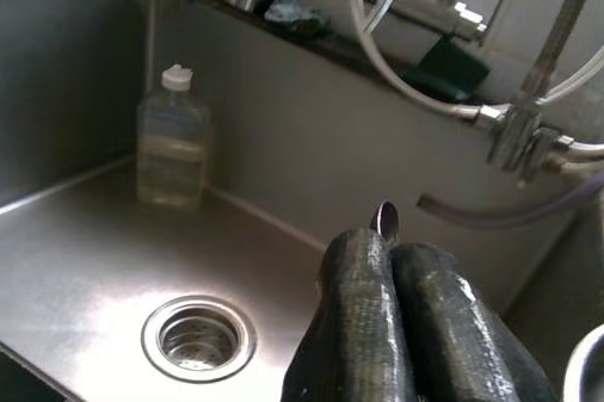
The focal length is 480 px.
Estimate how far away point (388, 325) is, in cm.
6.3
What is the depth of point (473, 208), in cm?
48.3
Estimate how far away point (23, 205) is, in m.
0.52
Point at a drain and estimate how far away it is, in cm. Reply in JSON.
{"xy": [196, 338], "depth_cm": 47.3}
